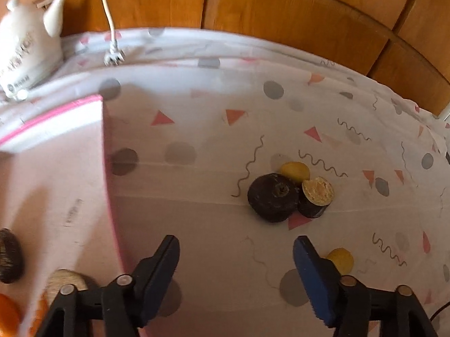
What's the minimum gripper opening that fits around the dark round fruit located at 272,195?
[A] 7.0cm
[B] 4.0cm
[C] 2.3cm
[B]

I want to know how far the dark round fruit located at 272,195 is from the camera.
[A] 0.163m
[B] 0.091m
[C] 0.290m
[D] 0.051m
[A]

